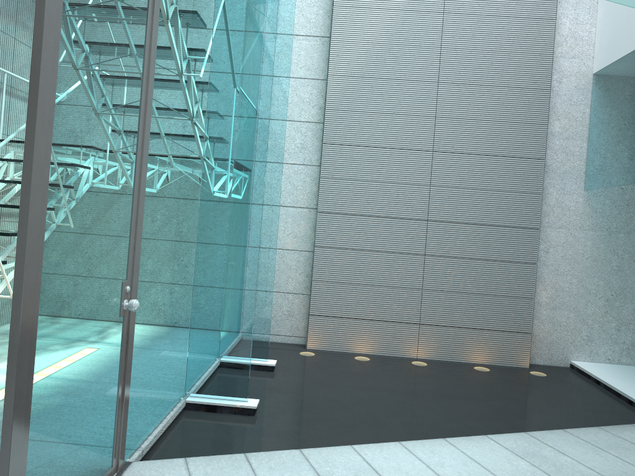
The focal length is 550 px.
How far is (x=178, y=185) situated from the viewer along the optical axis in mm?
2820

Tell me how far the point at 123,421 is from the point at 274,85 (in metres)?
2.72

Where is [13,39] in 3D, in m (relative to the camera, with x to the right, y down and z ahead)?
(-2.52, -1.49, 4.56)

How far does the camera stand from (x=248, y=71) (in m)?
3.27

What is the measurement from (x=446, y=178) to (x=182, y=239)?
9.02 feet

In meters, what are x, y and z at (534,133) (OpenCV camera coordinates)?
(1.93, -0.76, 4.89)

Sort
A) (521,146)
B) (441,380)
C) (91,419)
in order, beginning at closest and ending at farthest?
(91,419) < (441,380) < (521,146)

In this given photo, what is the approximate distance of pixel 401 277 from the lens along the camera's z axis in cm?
492

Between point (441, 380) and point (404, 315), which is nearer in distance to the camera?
point (441, 380)

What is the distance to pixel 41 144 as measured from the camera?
4.92ft

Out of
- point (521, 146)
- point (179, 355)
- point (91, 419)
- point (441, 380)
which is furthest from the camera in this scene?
point (521, 146)

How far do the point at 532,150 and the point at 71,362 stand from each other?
426 centimetres

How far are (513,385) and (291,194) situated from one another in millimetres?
2492

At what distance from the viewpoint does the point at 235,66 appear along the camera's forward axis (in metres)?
3.27

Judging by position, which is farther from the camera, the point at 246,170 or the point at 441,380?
the point at 441,380

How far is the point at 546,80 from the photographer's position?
16.1 feet

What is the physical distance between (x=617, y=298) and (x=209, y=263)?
386 cm

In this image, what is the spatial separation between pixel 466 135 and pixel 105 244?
12.1 feet

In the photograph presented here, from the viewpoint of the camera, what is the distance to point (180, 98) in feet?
9.02

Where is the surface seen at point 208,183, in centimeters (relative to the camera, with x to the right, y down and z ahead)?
(-65, -21, 327)

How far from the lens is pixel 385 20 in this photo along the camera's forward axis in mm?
4942

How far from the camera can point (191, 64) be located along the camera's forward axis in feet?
9.50

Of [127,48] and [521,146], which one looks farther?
[521,146]
